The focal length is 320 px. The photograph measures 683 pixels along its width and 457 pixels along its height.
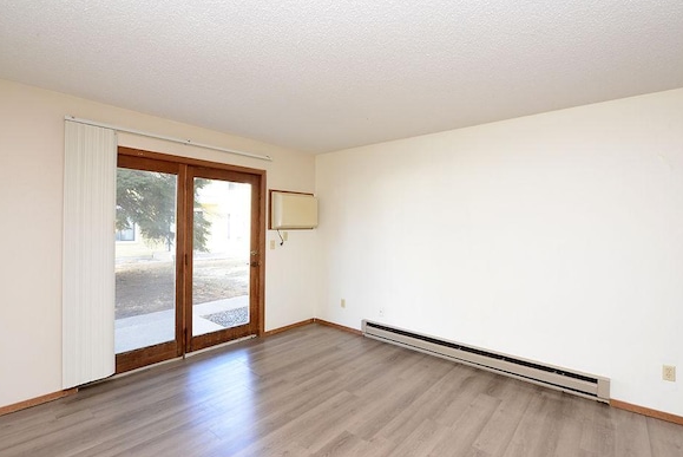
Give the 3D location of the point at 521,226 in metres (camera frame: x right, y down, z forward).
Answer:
(1.74, -0.02, 3.08)

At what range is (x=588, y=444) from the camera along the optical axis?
212 cm

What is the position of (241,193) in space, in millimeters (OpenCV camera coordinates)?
(-1259, -444, 4095)

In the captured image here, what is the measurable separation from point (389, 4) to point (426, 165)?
2361 millimetres

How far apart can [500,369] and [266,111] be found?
132 inches

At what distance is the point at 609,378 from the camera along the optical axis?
2.62 meters

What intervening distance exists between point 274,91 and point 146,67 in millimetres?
865

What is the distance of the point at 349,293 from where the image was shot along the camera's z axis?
452 cm

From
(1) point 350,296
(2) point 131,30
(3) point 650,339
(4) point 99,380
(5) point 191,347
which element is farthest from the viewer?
(1) point 350,296

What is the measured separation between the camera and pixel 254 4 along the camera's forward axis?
5.13 ft

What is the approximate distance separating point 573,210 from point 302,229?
10.7ft

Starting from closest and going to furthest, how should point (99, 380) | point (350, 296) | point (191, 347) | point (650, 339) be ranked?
1. point (650, 339)
2. point (99, 380)
3. point (191, 347)
4. point (350, 296)

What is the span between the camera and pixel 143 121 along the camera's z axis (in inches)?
125

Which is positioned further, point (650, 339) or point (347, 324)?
point (347, 324)

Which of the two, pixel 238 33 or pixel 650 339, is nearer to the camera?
pixel 238 33

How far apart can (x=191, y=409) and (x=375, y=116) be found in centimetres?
298

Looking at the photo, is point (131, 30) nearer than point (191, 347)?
Yes

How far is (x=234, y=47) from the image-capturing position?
1.95 metres

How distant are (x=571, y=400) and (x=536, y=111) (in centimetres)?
252

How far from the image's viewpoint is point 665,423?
2366 mm

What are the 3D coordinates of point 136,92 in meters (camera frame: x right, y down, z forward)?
(-1.67, -1.10, 2.66)

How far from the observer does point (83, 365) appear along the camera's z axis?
2.83 meters

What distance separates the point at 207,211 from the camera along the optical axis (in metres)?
3.74
